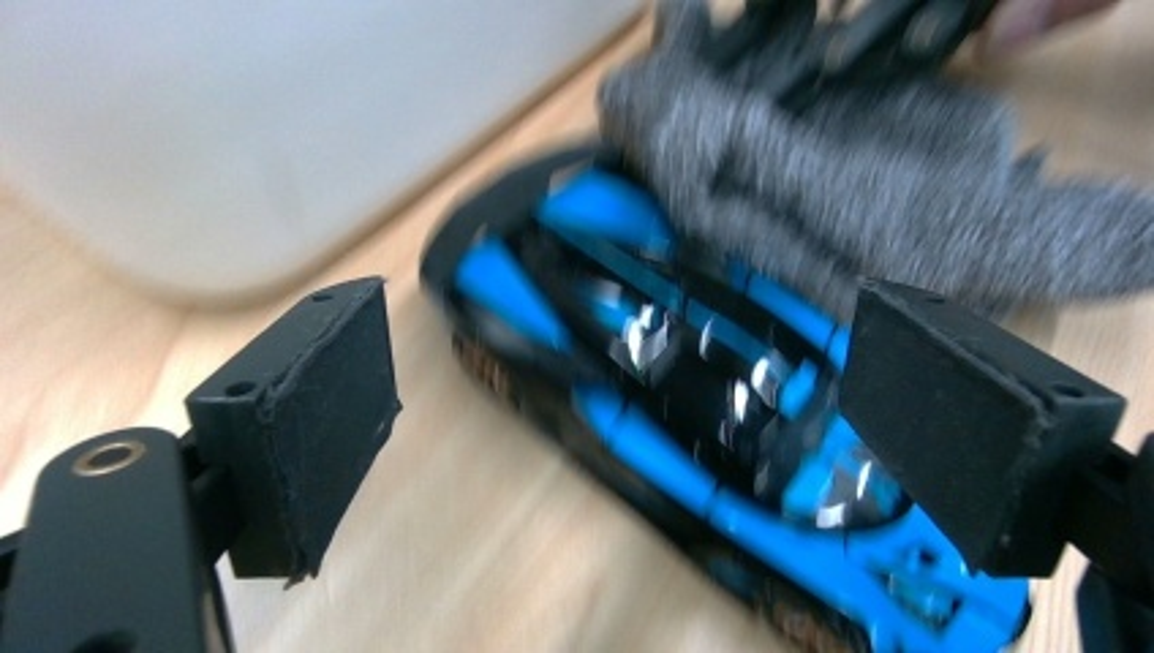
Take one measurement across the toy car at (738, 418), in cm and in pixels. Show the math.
Real span ≈ 6.5 cm
Endpoints: (651, 522), (825, 316)
Span in pixels = √((825 − 651)² + (522 − 316)²) = 270 px
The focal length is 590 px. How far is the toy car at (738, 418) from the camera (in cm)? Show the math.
Distance = focal length × real span ÷ span in pixels = 590 × 6.5 ÷ 270 = 14.2 cm
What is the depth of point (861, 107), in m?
0.178
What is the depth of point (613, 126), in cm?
16.7
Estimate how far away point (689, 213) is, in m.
0.156
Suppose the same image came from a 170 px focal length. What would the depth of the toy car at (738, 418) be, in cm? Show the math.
Distance = focal length × real span ÷ span in pixels = 170 × 6.5 ÷ 270 = 4.1 cm
